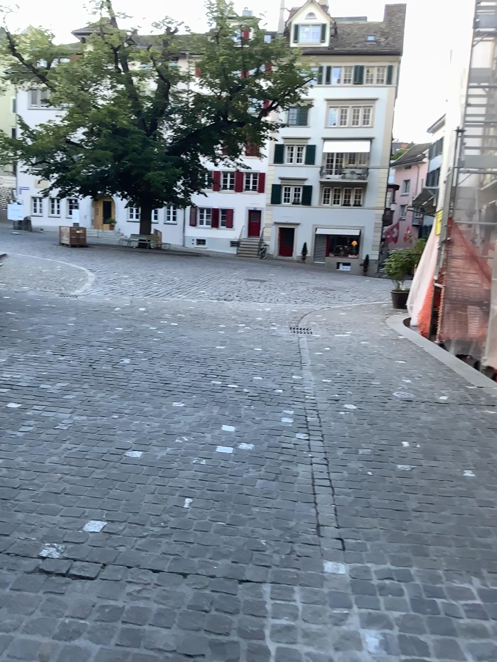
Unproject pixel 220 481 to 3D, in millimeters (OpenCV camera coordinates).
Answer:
(-153, 875, 3055)

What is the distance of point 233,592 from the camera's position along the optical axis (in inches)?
82.7

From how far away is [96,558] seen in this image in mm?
2225

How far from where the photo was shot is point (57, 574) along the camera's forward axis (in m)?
2.12

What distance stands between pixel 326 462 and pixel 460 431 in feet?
4.14

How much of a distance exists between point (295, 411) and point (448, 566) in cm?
212

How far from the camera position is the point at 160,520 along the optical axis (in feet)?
8.44

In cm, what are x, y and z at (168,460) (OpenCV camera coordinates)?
(-47, 81, 327)

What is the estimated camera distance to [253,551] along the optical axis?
239cm

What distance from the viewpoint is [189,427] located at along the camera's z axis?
3867mm

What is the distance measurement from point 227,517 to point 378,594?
802mm

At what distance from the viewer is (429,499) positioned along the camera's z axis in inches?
117

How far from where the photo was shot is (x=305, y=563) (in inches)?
91.7

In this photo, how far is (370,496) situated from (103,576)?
1.50 metres

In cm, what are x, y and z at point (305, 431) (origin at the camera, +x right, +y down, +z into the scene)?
(42, 78, 395)

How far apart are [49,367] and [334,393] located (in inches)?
102

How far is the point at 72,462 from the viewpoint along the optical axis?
10.2 feet
